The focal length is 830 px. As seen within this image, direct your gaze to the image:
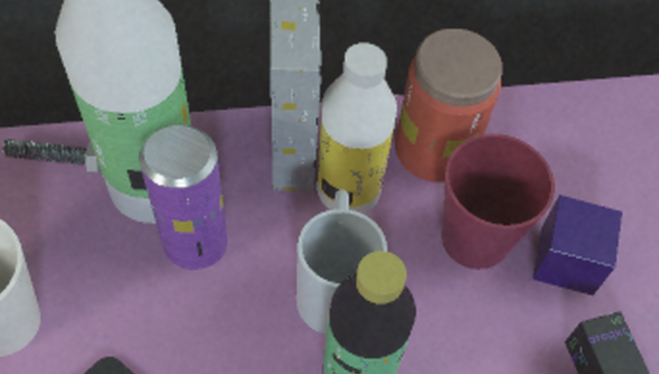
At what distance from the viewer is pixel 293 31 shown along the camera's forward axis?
629mm

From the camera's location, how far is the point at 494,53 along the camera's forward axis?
0.68 meters

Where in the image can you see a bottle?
[114,39]

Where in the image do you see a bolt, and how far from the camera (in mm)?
[52, 153], 732 mm

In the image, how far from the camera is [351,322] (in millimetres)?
531

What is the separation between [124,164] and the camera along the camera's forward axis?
650mm

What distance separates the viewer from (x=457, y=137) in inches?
27.37

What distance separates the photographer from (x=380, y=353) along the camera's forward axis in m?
0.54

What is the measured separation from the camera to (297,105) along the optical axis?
0.65 m
